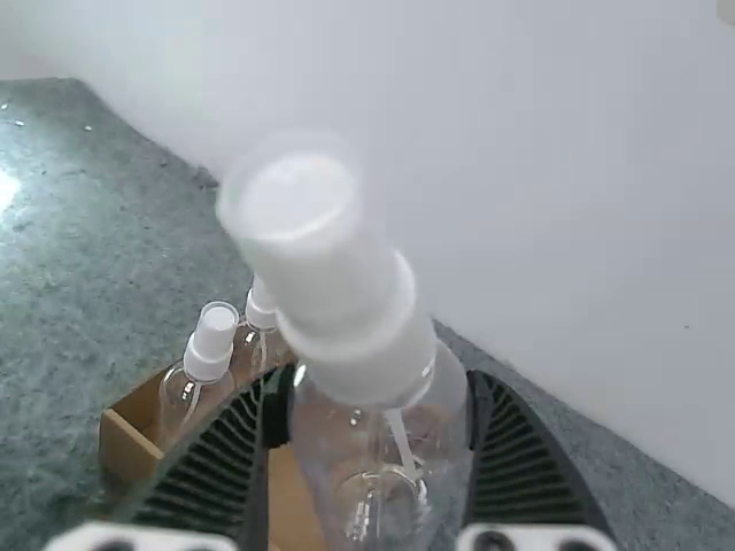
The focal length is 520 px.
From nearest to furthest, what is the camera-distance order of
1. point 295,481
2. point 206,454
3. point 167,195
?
1. point 206,454
2. point 295,481
3. point 167,195

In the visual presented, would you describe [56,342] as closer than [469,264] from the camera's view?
Yes

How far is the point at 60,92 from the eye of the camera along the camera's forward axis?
2.210ft

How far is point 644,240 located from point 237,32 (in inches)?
17.65

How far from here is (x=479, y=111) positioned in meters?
0.461

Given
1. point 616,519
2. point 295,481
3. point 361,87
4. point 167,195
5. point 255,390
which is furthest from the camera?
point 167,195

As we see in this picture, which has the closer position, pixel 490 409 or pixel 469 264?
pixel 490 409

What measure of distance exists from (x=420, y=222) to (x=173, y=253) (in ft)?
0.807

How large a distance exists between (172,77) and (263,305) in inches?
17.26

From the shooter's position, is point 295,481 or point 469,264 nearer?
point 295,481

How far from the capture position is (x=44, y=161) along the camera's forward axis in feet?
1.816

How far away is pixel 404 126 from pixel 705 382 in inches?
14.11

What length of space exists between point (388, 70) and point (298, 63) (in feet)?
0.337

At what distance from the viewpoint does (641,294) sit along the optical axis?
45.6 centimetres

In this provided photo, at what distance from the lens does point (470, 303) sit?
0.542 metres

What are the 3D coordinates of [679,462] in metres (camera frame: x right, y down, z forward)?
(0.291, 0.180, 0.503)

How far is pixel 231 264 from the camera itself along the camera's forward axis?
0.518 metres

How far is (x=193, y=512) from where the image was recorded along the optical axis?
8.2 centimetres

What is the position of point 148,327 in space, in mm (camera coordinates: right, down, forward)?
(-187, 42, 423)

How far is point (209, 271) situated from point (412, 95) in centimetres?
25.5

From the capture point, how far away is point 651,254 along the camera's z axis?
1.441ft

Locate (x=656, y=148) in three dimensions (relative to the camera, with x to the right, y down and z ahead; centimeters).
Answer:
(21.8, -10.0, 40.7)

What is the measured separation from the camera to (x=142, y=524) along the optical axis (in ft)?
0.258
